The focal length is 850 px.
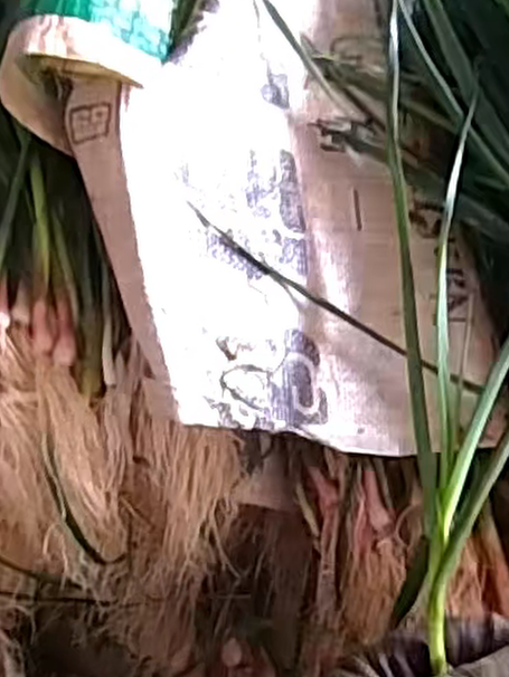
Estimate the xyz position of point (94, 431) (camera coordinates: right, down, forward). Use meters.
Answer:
(-0.079, 0.046, 0.416)

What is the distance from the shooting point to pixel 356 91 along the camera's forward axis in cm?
49.2

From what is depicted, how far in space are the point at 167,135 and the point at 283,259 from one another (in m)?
0.086

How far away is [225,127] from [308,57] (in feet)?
0.250

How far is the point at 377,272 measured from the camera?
0.460 meters

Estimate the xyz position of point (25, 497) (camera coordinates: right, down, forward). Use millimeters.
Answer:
(-116, 80, 425)

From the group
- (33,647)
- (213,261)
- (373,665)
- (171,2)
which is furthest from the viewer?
(33,647)

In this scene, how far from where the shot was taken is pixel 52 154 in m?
0.447

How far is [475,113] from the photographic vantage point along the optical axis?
465 millimetres

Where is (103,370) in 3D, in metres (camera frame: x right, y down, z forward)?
(-0.075, 0.016, 0.420)

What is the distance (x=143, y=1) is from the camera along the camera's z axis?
1.490 ft

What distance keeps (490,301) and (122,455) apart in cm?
21.7

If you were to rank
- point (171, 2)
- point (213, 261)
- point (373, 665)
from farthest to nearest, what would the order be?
point (171, 2) > point (213, 261) > point (373, 665)

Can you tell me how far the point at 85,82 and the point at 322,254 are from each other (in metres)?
0.150

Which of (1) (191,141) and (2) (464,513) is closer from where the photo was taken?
(2) (464,513)

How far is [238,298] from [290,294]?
31 mm

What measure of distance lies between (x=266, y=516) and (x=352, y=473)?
0.088 m

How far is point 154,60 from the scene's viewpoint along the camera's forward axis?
425 mm

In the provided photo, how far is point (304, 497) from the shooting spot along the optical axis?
46.6 centimetres

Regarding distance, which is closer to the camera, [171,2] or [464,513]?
[464,513]

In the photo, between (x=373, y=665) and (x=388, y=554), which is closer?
(x=373, y=665)

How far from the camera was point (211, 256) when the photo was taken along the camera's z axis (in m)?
0.420

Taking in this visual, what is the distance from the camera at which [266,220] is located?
44.6 cm
